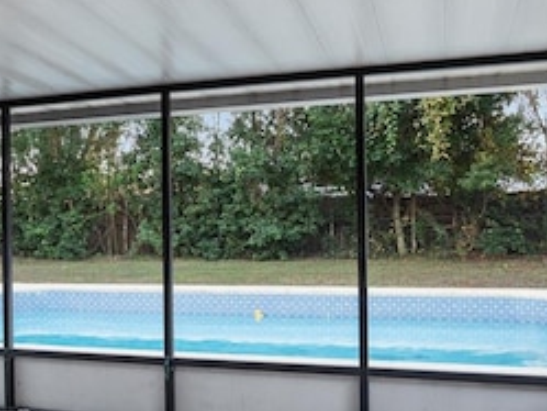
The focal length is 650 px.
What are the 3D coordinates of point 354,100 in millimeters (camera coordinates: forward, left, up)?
(4501, -526, 702)

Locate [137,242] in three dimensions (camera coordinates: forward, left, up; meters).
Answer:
(9.73, 2.09, -0.57)

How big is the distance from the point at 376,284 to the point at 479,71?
5.39 meters

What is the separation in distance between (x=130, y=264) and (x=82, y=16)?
23.0 ft

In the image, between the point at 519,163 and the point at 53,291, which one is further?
the point at 53,291

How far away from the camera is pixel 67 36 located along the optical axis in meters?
3.45

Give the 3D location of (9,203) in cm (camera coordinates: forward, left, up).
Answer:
(503, 211, 1)

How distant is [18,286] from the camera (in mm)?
9545

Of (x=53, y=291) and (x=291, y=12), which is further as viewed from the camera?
(x=53, y=291)

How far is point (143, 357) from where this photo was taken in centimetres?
464

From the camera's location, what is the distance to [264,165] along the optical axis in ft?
33.2

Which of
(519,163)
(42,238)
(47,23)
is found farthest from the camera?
(42,238)

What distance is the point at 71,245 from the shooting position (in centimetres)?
984

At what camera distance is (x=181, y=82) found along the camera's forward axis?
182 inches

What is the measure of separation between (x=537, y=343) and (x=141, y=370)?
17.8 feet

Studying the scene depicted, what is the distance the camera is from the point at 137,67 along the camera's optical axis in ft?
13.7

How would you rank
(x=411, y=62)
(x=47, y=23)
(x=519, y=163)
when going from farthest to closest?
(x=519, y=163) > (x=411, y=62) > (x=47, y=23)

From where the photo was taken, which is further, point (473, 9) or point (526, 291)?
point (526, 291)

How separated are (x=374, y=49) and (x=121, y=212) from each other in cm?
657

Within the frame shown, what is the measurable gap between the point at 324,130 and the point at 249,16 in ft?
21.6

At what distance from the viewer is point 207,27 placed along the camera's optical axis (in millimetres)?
3408

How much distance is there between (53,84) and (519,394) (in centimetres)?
365

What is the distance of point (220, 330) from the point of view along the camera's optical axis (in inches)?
385
